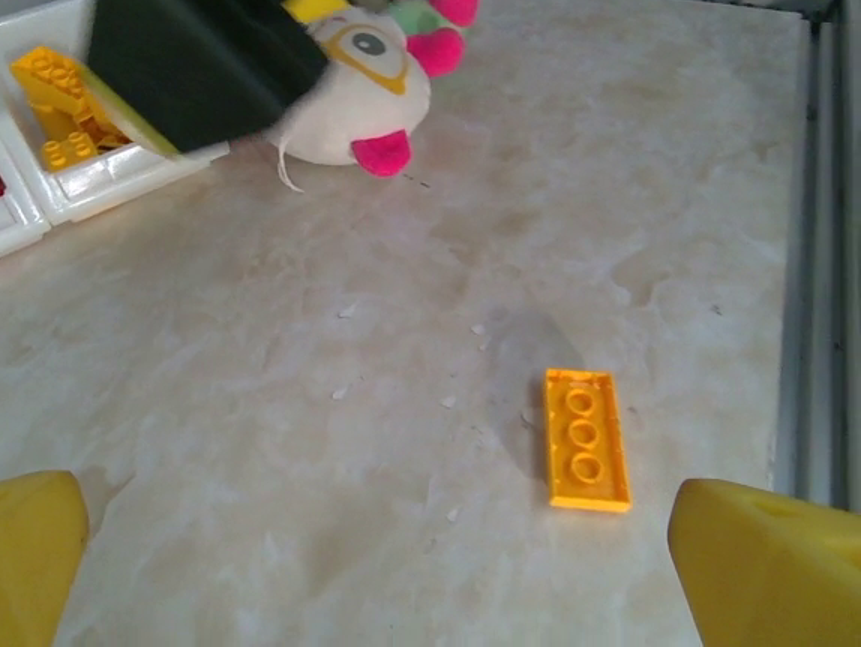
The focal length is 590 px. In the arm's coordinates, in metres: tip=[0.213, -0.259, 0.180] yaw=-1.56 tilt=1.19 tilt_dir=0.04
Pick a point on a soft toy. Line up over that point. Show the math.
Soft toy: at (353, 98)
Where the gripper would land: below the image
Error right in the image ≈ -0.020 m
Error up in the image ≈ 0.286 m
Image right, in the arm's axes = (cos(yaw), sin(yaw)) = (cos(-1.56), sin(-1.56)) = (0.011, -1.000)
Image up, in the arm's axes = (-sin(yaw), cos(yaw)) = (1.000, 0.011)
Move = error right × image right + error up × image up = -0.020 × (0.011, -1.000) + 0.286 × (1.000, 0.011) = (0.286, 0.023) m
Target = tip + move = (0.213, -0.259) + (0.286, 0.023) = (0.499, -0.236) m
Length of the move = √(0.286² + 0.023²) = 0.287 m
Lined up before moving (within 0.02 m)? 0.287 ≥ 0.02, so no
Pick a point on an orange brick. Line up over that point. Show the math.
Orange brick: at (587, 439)
Where the gripper would land: below the image
Error right in the image ≈ 0.085 m
Error up in the image ≈ 0.090 m
Image right, in the arm's axes = (cos(yaw), sin(yaw)) = (cos(-1.56), sin(-1.56)) = (0.011, -1.000)
Image up, in the arm's axes = (-sin(yaw), cos(yaw)) = (1.000, 0.011)
Move = error right × image right + error up × image up = 0.085 × (0.011, -1.000) + 0.090 × (1.000, 0.011) = (0.091, -0.084) m
Target = tip + move = (0.213, -0.259) + (0.091, -0.084) = (0.304, -0.343) m
Length of the move = √(0.091² + (-0.084)²) = 0.124 m
Lined up before moving (within 0.02 m)? 0.124 ≥ 0.02, so no
